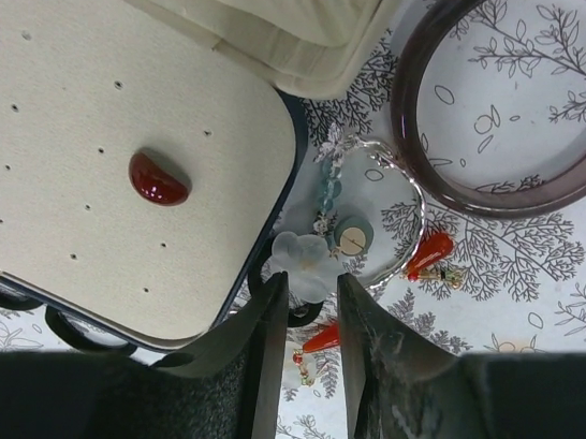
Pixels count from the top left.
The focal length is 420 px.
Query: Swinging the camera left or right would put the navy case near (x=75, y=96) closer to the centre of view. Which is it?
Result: left
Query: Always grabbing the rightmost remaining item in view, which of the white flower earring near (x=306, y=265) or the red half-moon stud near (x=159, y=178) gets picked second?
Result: the red half-moon stud
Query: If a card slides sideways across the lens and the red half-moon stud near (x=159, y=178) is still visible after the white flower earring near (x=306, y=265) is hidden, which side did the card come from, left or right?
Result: right
